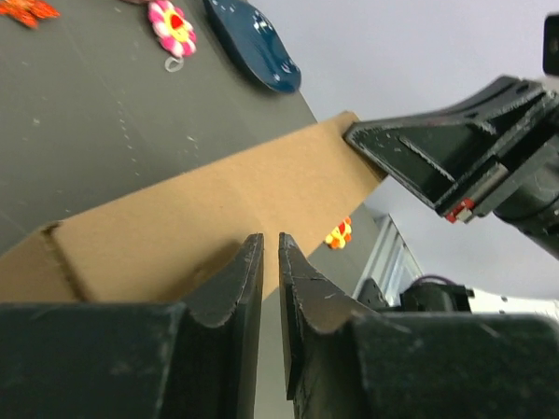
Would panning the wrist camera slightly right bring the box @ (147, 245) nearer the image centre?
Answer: no
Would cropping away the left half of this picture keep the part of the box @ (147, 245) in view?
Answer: no
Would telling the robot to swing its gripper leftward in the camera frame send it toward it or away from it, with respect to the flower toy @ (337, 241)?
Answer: away from it
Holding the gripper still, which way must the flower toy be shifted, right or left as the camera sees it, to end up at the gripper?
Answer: left
